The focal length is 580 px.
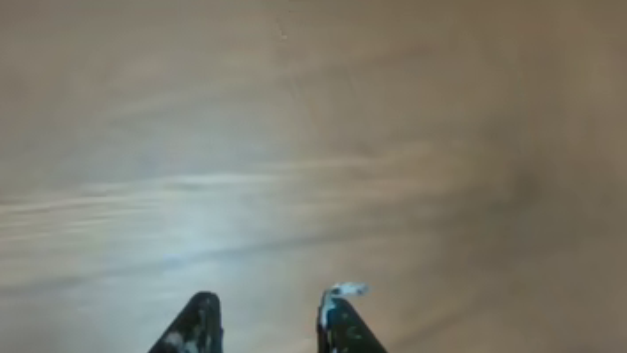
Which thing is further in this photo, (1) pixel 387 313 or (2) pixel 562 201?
(2) pixel 562 201

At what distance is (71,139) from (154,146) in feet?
0.245

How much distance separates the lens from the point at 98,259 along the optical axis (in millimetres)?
490

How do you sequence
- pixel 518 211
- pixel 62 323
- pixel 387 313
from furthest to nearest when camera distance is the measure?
pixel 518 211 > pixel 387 313 > pixel 62 323

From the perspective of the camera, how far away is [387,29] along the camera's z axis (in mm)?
668

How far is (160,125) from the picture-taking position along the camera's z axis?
1.776ft

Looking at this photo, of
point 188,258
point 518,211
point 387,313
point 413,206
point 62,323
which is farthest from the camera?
point 518,211

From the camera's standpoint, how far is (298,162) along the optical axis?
58.1 centimetres

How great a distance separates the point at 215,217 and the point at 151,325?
0.108 m

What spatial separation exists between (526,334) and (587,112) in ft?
0.980

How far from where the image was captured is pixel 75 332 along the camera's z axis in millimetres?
469

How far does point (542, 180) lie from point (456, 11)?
22.8cm

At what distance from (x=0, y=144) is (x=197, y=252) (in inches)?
7.75

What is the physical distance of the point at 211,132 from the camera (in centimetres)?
55.7

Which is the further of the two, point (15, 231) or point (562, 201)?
point (562, 201)

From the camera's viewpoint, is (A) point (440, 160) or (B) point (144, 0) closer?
(B) point (144, 0)

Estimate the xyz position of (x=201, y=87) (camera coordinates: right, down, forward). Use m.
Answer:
(-0.113, -0.089, 0.567)

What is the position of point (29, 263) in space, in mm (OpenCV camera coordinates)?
(-235, 72, 470)

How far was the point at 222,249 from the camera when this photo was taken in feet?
1.740

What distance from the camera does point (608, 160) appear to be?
2.384 ft

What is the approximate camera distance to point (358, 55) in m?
0.644

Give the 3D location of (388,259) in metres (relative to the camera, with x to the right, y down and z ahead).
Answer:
(0.073, 0.081, 0.586)

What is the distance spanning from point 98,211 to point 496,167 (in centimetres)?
43.0
